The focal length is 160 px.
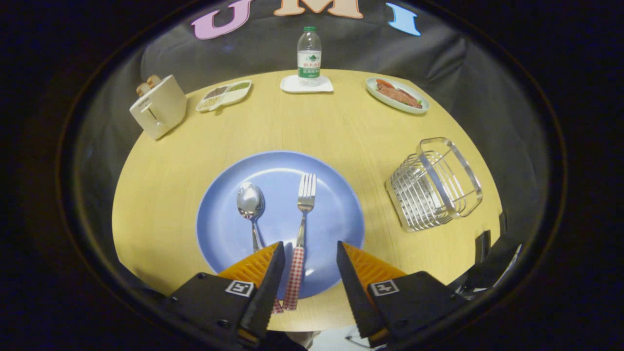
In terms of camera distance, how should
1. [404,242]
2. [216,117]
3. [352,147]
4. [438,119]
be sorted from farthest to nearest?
[438,119], [216,117], [352,147], [404,242]

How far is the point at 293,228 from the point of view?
18.9cm

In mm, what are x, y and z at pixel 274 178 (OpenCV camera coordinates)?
(-58, -6, 221)

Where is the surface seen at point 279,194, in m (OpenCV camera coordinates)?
(-0.048, 0.020, 0.210)

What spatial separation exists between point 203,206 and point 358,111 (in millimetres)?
364

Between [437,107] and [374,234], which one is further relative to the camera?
[437,107]

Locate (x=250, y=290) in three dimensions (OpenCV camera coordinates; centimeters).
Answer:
(-3.5, 6.8, 6.2)

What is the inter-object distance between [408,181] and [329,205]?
10.6 centimetres

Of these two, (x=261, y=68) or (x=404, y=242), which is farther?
(x=261, y=68)

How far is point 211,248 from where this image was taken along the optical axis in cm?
15.8

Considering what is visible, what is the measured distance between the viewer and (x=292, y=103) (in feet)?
1.090

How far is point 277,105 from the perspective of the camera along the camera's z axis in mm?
326

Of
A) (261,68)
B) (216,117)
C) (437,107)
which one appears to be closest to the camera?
(216,117)

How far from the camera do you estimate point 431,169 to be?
13.2 centimetres

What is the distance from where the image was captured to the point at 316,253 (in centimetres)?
17.2

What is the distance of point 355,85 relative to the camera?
15.82 inches

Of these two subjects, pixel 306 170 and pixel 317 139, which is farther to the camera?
pixel 317 139

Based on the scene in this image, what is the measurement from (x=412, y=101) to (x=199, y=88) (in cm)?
86.8

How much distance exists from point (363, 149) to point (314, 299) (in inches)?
10.78

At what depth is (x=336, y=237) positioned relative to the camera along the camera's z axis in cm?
18.2

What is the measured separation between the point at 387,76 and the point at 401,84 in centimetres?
17.6

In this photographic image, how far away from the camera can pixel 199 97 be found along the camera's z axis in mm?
384

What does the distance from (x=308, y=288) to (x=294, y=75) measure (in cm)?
60.1
